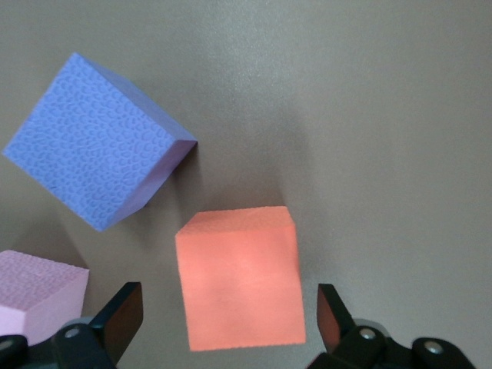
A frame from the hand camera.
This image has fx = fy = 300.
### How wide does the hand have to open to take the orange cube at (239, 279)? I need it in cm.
5.8 centimetres or so.

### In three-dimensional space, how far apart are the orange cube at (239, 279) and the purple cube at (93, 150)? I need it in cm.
About 9.2 centimetres.

